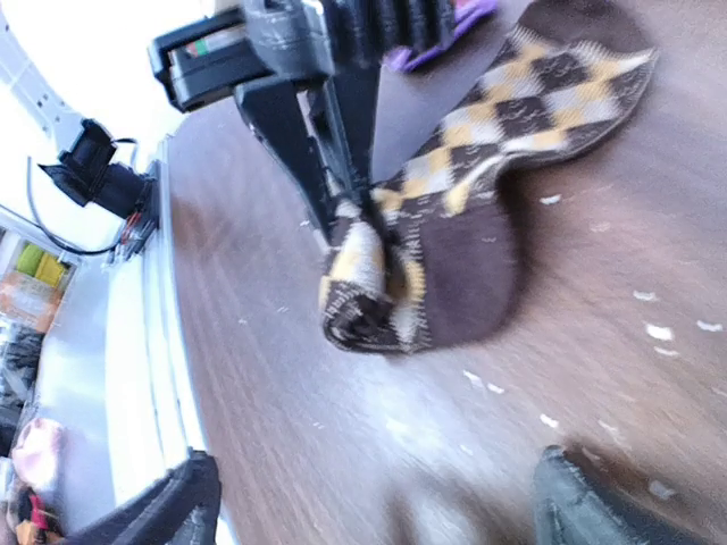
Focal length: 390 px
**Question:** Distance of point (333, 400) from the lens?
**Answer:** Roughly 150mm.

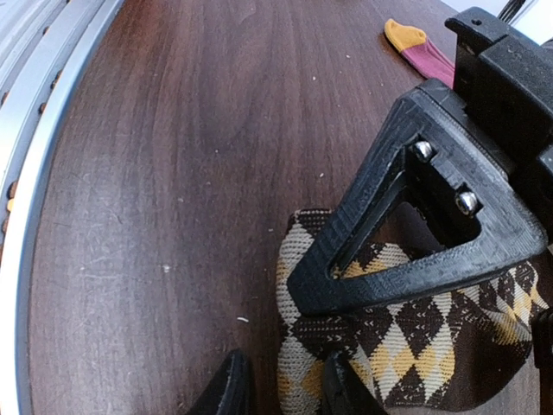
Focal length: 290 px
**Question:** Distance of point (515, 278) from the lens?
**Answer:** Roughly 152mm.

